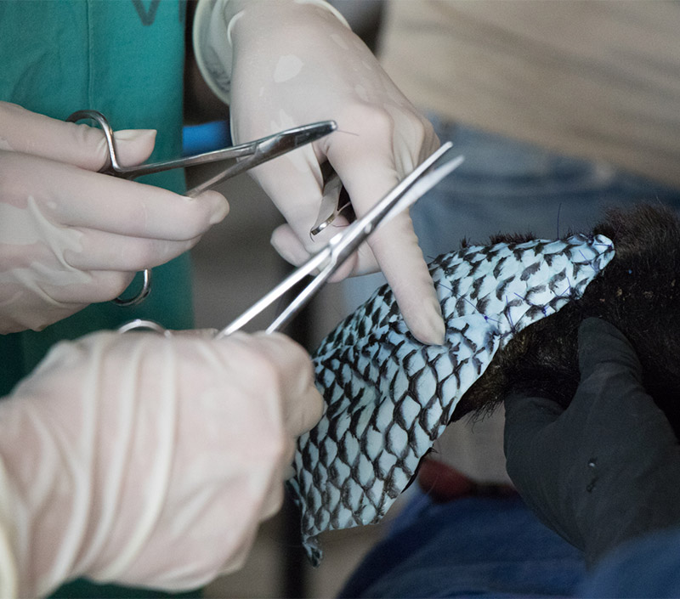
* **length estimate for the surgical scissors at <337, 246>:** 16.5 cm.
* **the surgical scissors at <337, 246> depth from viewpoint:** 36.0 cm.
